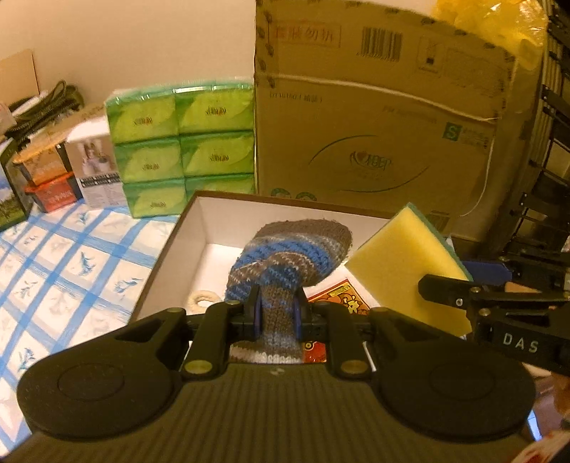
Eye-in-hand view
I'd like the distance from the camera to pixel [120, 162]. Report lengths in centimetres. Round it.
42 centimetres
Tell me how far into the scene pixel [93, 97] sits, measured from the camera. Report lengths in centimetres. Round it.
96 centimetres
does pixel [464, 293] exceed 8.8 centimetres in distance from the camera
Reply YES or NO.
YES
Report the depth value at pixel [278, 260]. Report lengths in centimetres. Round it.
15 centimetres
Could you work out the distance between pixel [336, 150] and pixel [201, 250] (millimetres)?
275 millimetres
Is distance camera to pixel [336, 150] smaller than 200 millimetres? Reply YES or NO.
NO
